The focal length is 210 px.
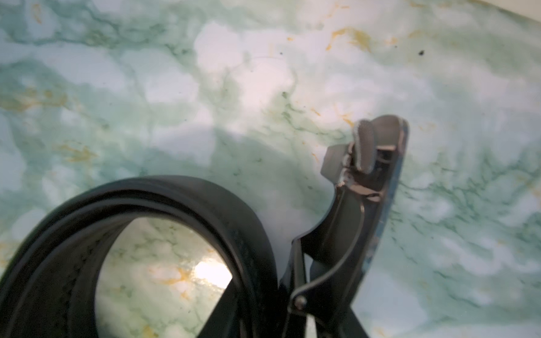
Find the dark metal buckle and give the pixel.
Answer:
(369, 162)

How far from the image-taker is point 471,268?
0.10 meters

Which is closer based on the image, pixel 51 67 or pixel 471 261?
pixel 471 261

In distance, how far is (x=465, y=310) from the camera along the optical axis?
0.10 meters

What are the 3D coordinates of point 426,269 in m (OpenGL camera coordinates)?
(0.081, -0.049, -0.105)

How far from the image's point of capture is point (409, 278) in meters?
0.11

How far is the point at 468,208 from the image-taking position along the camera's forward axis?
4.05 inches

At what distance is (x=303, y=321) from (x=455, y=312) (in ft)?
0.31

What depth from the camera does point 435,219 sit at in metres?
0.10

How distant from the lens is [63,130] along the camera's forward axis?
122 millimetres

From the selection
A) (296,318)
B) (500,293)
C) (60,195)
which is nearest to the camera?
(296,318)

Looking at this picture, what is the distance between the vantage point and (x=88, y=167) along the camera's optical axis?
0.12 metres

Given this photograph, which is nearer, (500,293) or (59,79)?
(500,293)

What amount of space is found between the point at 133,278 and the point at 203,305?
0.137ft

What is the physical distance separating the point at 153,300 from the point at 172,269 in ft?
0.06

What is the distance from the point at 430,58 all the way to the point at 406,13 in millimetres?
26

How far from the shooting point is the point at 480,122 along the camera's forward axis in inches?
4.03

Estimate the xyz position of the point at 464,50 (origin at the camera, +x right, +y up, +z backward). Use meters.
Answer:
(0.102, 0.058, -0.103)
